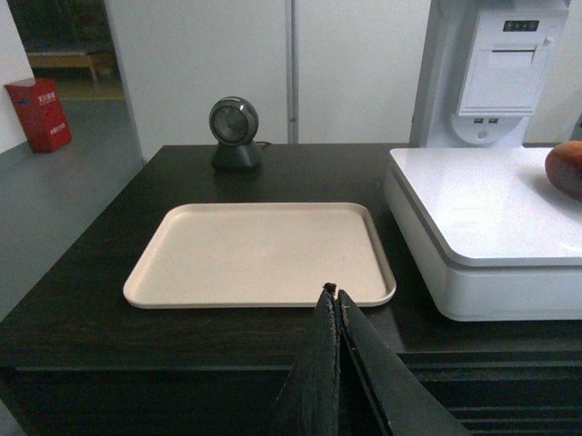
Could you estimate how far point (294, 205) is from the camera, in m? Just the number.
0.569
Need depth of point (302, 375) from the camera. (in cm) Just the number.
6.9
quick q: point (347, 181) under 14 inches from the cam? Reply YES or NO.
NO
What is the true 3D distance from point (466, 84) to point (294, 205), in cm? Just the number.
31.7
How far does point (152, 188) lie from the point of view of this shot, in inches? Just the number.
25.7
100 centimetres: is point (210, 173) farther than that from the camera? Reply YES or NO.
NO
